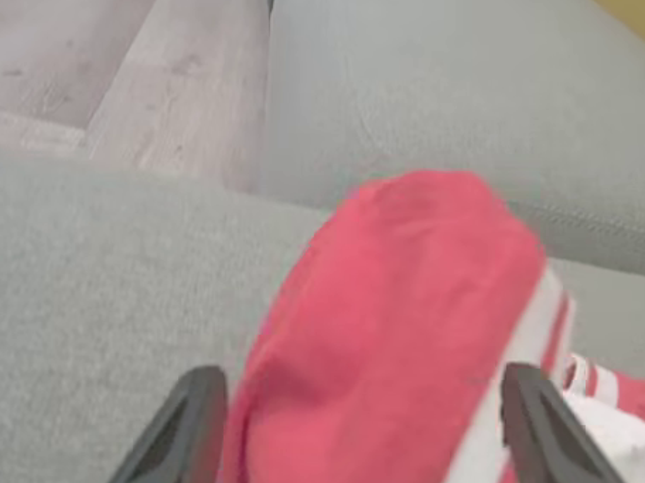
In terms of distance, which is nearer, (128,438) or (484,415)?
(484,415)

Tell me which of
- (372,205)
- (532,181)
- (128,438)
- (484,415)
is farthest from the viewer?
(532,181)

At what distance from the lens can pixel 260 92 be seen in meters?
1.429

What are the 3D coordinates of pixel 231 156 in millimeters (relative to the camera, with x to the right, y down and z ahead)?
(-148, -138, 1172)

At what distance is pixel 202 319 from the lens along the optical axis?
23.0 cm

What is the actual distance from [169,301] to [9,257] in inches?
2.19

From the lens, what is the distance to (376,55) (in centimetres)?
65.2

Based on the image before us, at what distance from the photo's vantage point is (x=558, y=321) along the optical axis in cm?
13.9

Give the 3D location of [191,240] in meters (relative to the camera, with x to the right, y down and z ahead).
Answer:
(-0.051, 0.000, 0.275)

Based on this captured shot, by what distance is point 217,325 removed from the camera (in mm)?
229

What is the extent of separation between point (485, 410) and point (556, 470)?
0.139ft

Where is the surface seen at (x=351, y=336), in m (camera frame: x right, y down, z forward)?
(0.006, 0.019, 0.135)

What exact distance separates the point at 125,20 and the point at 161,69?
246 millimetres

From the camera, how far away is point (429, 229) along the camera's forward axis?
0.471ft

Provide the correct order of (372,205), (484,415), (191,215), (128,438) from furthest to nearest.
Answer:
(191,215), (128,438), (372,205), (484,415)

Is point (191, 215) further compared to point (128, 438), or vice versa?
point (191, 215)

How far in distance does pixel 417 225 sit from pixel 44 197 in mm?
184

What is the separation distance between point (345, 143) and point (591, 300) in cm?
27.3

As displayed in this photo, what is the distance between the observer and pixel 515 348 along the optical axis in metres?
0.131

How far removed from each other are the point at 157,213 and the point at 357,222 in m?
0.154

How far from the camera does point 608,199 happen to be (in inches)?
20.73

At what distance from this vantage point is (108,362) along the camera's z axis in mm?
203
